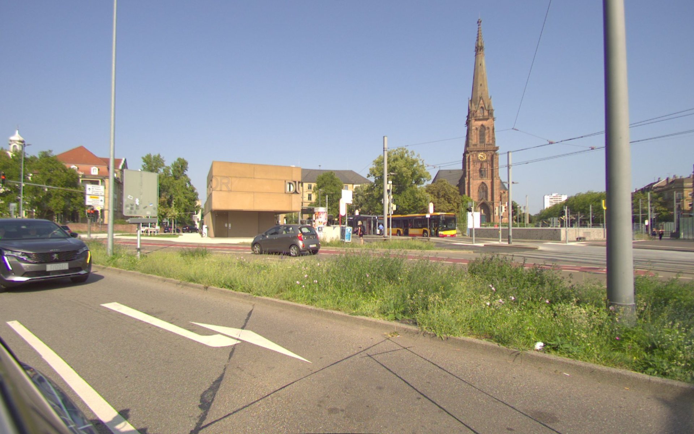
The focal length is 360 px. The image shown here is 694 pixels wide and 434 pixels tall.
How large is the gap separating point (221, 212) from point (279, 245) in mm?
22733

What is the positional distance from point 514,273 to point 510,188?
80.0 ft

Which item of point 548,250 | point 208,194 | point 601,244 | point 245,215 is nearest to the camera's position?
point 548,250

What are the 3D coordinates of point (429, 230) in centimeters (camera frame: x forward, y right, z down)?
(4208, 1028, 172)

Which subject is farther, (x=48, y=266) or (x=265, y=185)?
(x=265, y=185)

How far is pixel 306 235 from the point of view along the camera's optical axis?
53.5 ft

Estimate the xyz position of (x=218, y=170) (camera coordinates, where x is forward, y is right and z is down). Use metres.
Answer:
(35.90, -12.21, -4.39)

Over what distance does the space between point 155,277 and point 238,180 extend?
28.7m

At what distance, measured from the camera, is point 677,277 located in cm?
538

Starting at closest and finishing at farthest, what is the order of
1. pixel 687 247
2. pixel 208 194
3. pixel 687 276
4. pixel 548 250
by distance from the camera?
1. pixel 687 276
2. pixel 548 250
3. pixel 687 247
4. pixel 208 194

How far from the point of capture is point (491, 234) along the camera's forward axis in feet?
152

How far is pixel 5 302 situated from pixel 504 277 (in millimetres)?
9269

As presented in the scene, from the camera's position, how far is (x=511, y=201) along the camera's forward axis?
92.9 feet

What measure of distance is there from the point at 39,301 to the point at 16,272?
1910mm

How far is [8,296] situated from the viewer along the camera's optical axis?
24.7 ft

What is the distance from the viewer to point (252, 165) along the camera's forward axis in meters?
37.2

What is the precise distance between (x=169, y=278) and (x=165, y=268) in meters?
0.48

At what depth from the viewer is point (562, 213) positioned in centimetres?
3442

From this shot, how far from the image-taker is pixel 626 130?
15.3 feet

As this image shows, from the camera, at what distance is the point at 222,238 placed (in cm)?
3933

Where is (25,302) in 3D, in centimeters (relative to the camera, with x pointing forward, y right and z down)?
(688, -602, 160)

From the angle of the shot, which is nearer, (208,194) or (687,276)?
(687,276)
